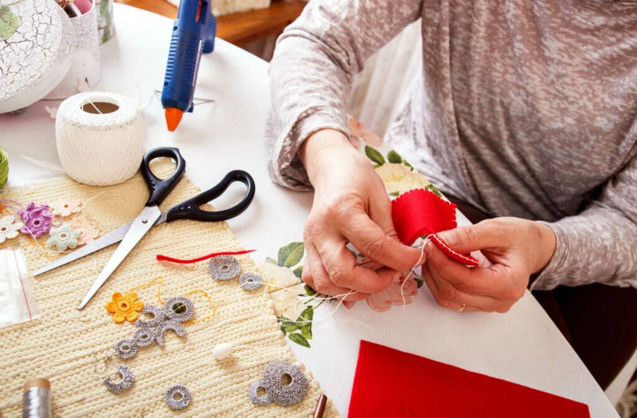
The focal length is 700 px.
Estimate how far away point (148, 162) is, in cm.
65.6
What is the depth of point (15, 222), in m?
0.58
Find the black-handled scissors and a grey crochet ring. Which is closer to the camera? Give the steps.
Black-handled scissors: at (157, 216), depth ≈ 61.6 cm
Grey crochet ring: at (282, 389), depth ≈ 53.4 cm
Depths: 53.4 < 61.6
Answer: grey crochet ring
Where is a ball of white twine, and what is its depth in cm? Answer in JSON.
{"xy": [99, 137], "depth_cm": 59.8}
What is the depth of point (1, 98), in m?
0.63
